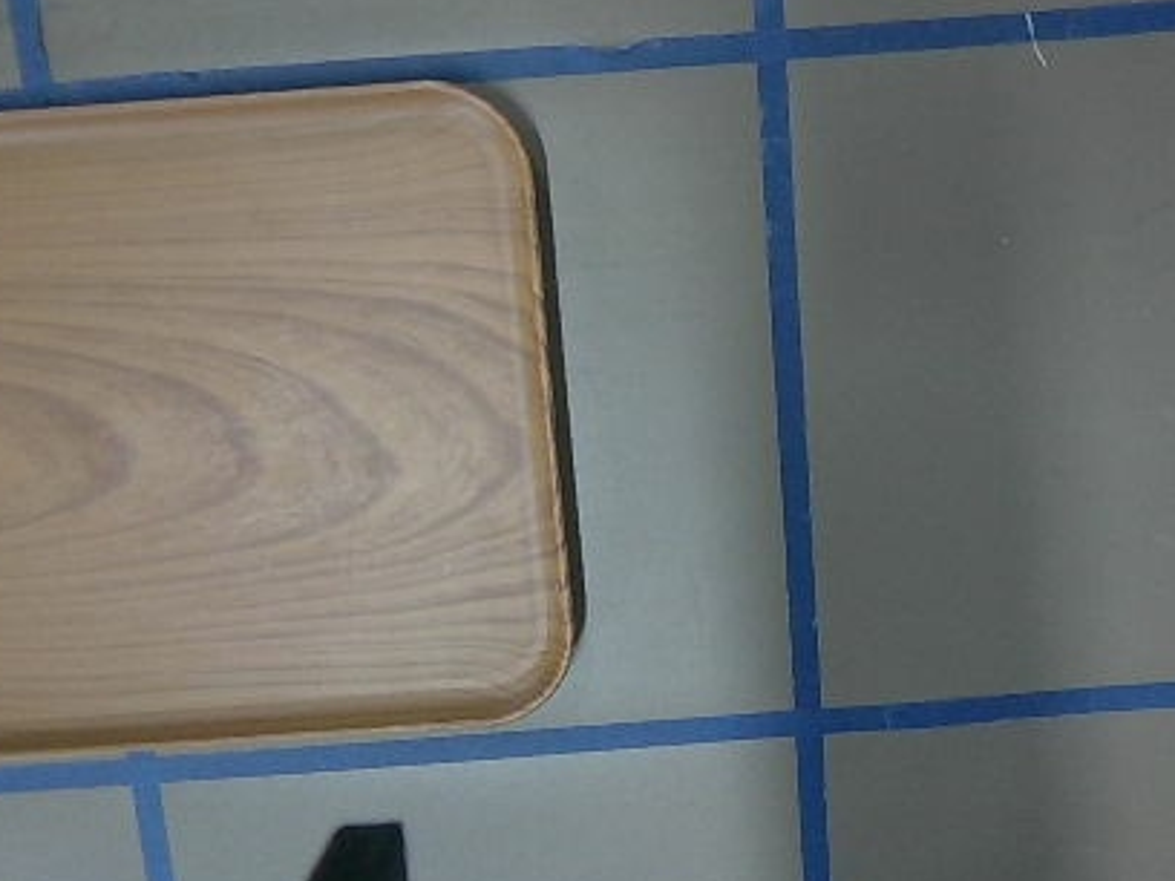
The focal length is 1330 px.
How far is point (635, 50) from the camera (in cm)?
43.8
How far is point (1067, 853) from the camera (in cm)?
49.5
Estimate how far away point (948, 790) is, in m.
0.489
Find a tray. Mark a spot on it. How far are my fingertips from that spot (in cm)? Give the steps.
Where the fingertips would meet: pixel (805, 850), depth ≈ 16.0 cm
Tray: pixel (165, 447), depth ≈ 45.8 cm
Forward = object depth − fingertip depth = 45.8 − 16.0 = 29.8 cm
Right of the fingertips ≈ -19.8 cm
Down from the fingertips ≈ -3.0 cm
Straight-line distance = √(forward² + right² + down²) = √(29.8² + (-19.8)² + (-3.0)²) = 35.9 cm
